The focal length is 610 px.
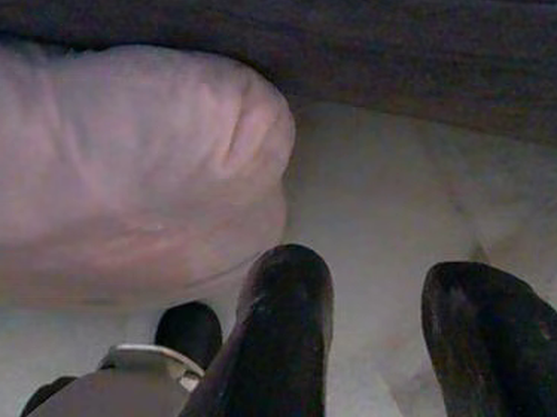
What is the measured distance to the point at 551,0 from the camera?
0.782ft

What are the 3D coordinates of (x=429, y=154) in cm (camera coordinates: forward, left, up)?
(65.0, -16.5, 5.8)

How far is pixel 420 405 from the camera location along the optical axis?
58.1 centimetres

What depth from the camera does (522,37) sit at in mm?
258

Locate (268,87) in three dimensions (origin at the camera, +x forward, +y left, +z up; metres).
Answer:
(0.312, 0.005, 0.062)

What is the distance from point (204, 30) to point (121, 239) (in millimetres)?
139

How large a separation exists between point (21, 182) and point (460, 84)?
0.785 feet

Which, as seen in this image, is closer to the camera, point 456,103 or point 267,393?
point 267,393

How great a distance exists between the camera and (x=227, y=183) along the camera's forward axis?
0.326 metres

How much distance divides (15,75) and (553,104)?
28.4 cm

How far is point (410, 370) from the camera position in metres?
0.587

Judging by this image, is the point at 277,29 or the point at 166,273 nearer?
the point at 277,29

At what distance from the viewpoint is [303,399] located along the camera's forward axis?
6.0 centimetres

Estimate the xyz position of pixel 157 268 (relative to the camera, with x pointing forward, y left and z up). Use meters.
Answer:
(0.398, 0.081, -0.041)

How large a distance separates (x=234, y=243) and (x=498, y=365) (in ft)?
1.143

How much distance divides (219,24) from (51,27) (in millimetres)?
90

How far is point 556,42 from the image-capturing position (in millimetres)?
258

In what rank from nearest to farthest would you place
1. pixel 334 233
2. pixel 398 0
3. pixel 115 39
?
pixel 398 0, pixel 115 39, pixel 334 233

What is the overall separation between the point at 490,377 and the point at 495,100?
0.912 feet

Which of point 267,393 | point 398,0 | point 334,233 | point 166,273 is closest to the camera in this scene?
point 267,393

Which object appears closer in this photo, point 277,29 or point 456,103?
point 277,29

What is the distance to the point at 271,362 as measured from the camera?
64 millimetres

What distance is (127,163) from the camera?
0.317 m
